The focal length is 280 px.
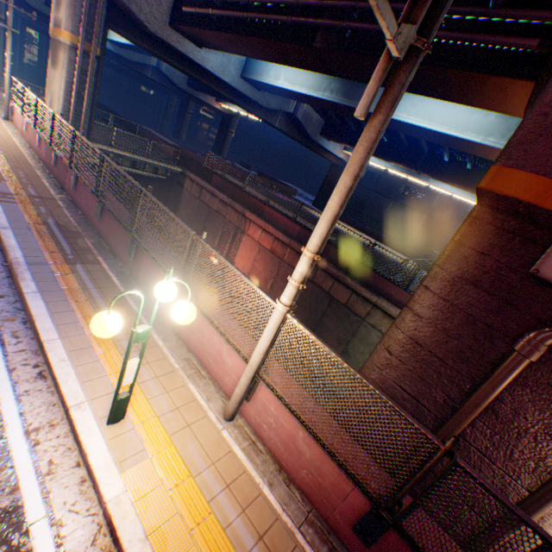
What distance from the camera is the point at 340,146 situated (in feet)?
104

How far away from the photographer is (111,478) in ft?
10.8

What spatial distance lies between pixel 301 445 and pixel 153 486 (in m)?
1.97

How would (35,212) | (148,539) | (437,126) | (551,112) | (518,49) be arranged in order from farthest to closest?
(437,126) > (35,212) > (518,49) > (551,112) > (148,539)

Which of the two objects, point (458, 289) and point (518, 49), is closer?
point (458, 289)

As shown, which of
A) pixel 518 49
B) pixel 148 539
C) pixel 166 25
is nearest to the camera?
pixel 148 539

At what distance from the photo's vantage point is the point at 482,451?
3.90 metres

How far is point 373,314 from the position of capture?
13844mm

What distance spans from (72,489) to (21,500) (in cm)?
46

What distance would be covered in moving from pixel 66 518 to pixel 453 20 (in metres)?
12.4

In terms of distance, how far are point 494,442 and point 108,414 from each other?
5.40m

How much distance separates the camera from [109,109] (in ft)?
104

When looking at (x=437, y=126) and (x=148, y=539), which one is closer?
(x=148, y=539)

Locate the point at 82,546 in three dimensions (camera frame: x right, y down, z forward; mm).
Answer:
(-2009, 2805, 2863)

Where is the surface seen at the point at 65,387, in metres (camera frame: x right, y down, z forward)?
(-3.04, 1.61, 3.98)

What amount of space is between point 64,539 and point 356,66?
43.3ft

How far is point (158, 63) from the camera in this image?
124 ft

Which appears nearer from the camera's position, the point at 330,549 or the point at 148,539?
the point at 148,539

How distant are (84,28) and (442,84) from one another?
16186 mm

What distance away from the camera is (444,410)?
417 cm

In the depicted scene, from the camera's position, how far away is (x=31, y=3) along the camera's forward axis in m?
27.6

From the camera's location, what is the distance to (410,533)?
2.94 meters

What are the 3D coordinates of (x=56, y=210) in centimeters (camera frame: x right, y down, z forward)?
(-669, -201, 841)
